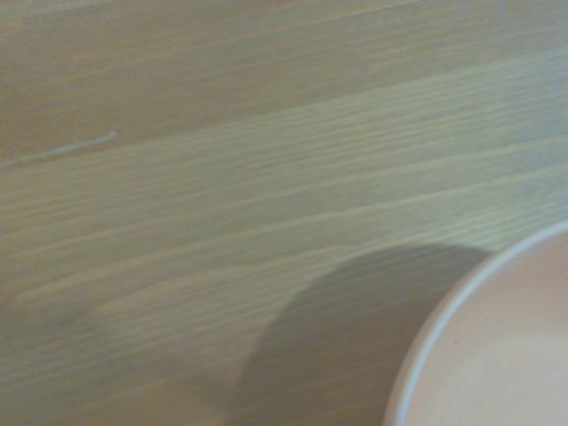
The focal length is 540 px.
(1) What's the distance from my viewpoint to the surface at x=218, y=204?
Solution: I'd say 16.1 cm.
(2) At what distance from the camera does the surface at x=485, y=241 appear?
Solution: 17.0 cm or so.
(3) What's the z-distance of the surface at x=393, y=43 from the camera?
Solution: Depth: 18.0 cm.
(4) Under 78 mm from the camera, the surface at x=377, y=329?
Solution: No
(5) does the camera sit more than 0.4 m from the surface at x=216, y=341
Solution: No
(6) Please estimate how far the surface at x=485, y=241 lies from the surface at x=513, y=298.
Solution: Approximately 2.1 cm.
